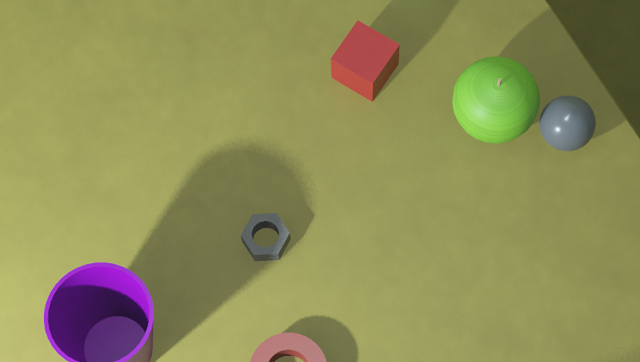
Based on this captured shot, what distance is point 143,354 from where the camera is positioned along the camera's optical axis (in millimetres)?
1253

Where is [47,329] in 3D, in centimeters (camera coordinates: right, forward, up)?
(-18.9, 122.4, -10.3)

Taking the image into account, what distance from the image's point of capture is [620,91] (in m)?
2.094

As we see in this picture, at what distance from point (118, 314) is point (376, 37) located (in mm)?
288

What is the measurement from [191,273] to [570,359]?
29.1 cm

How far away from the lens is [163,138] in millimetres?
1373

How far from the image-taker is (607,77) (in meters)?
2.100

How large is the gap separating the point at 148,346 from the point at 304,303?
0.135 m

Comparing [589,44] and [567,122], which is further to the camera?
[589,44]

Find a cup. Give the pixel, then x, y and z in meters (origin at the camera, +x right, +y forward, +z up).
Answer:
(100, 315), at (-0.163, 1.314, -0.100)

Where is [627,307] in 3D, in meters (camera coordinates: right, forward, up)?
(0.230, 1.320, -0.094)

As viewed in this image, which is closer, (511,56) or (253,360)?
(253,360)

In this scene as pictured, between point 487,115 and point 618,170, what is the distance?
0.119 m

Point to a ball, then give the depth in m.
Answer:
(567, 123), 1.325 m

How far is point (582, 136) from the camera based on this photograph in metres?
1.330

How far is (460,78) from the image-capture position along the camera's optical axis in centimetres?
133.6

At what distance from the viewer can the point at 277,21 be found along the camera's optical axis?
55.24 inches

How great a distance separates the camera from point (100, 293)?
128.1 centimetres

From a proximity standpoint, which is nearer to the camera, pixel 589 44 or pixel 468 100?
pixel 468 100
